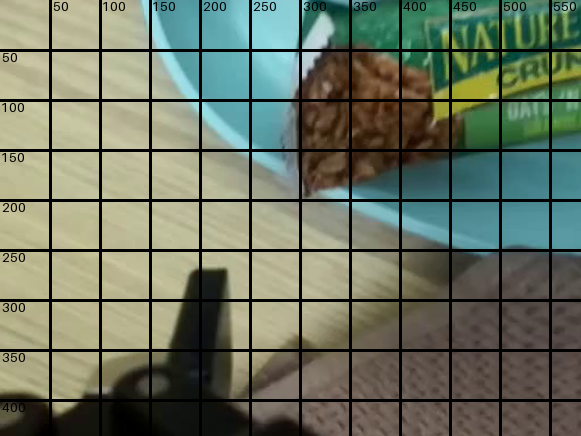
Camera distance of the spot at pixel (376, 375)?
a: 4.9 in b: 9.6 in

b

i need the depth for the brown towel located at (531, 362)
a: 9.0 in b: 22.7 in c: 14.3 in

a

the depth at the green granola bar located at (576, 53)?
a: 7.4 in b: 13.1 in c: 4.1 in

a

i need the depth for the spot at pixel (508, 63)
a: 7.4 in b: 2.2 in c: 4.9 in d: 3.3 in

a

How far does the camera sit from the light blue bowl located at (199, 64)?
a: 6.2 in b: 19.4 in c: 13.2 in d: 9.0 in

d

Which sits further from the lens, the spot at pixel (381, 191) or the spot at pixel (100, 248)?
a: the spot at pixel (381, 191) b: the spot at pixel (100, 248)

b

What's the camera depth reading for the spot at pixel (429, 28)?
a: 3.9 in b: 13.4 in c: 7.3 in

c

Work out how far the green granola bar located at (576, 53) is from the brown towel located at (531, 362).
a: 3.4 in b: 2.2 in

a

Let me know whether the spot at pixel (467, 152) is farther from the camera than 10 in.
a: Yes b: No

b

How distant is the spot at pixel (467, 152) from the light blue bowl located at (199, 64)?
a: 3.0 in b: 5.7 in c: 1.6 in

a

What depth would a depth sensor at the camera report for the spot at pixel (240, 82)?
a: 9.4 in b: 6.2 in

a

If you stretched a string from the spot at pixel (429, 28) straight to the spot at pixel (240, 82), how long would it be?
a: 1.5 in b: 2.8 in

b

